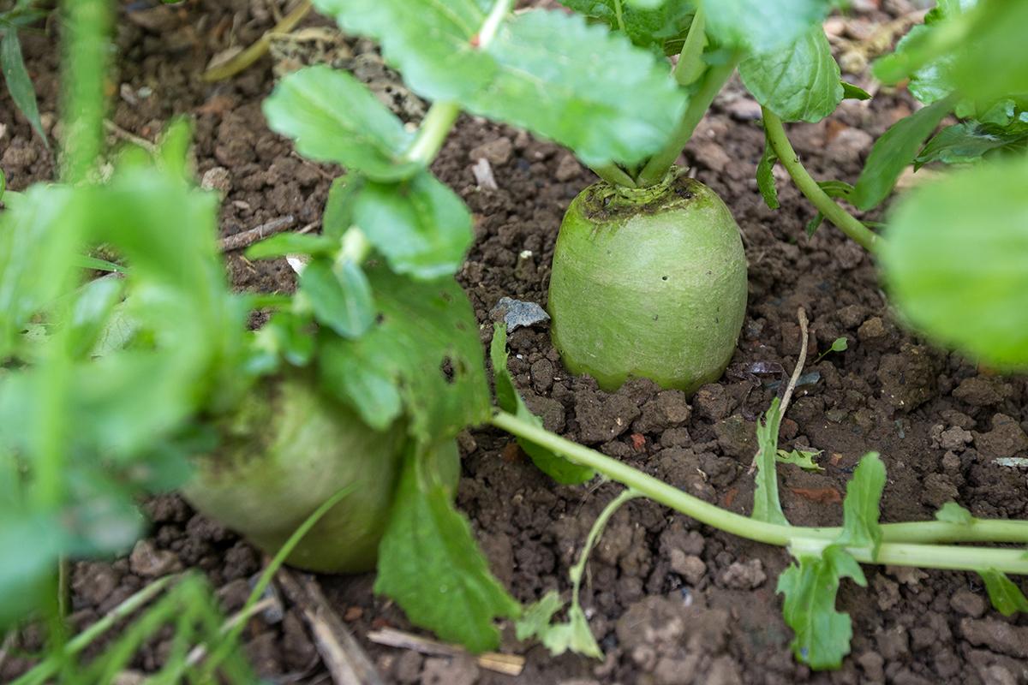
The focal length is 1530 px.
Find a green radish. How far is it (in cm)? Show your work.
Location: (307, 474)
Edges: (200, 458), (452, 489)
Apparent size = sqrt((452 - 200)^2 + (489 - 458)^2) = 254 px
Physical size: about 7.9 cm
Distance = focal length * physical size / apparent size = 1530 * 7.9 / 254 = 47.6 cm
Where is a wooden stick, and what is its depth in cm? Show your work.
Location: (446, 650)
Edges: (368, 634), (522, 667)
Apparent size = sqrt((522 - 368)^2 + (667 - 634)^2) = 157 px
Physical size: about 5.3 cm
Distance = focal length * physical size / apparent size = 1530 * 5.3 / 157 = 51.6 cm
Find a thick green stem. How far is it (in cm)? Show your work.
Location: (813, 187)
Edges: (761, 108), (870, 252)
Apparent size = sqrt((870 - 761)^2 + (252 - 108)^2) = 181 px
Physical size: about 7.5 cm
Distance = focal length * physical size / apparent size = 1530 * 7.5 / 181 = 63.4 cm
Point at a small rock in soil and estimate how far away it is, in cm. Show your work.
Location: (908, 378)
Edges: (899, 408), (918, 345)
Apparent size = sqrt((918 - 899)^2 + (408 - 345)^2) = 66 px
Physical size: about 2.8 cm
Distance = focal length * physical size / apparent size = 1530 * 2.8 / 66 = 64.9 cm
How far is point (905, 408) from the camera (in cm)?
63.5
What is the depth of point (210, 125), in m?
0.76
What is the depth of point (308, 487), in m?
0.47
